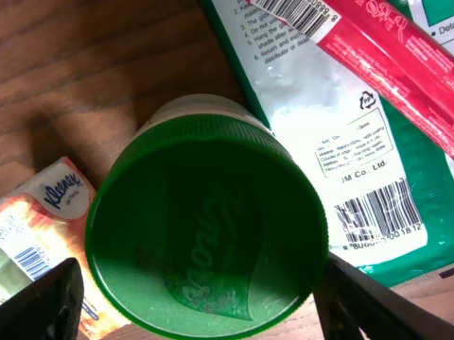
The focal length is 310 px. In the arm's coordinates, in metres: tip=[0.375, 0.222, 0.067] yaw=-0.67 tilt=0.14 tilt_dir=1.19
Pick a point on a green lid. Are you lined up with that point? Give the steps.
Green lid: pixel (206, 231)
Going straight down, the gripper lands at: (189, 280)
Offset right in the picture: about 0.005 m
Offset up in the picture: about 0.019 m
Picture right, in the arm's axes = (cos(yaw), sin(yaw)) = (cos(-0.67), sin(-0.67)) = (0.784, -0.621)
Picture up, in the arm's axes = (-sin(yaw), cos(yaw)) = (0.621, 0.784)
Move = offset right * picture right + offset up * picture up = 0.005 * (0.784, -0.621) + 0.019 * (0.621, 0.784) = (0.016, 0.012) m
New position = tip + move = (0.375, 0.222) + (0.016, 0.012) = (0.391, 0.234) m
Length of the move = sqrt(0.016^2 + 0.012^2) = 0.02000 m
Lined up (within 0.02 m)? 0.02000 >= 0.02, so no
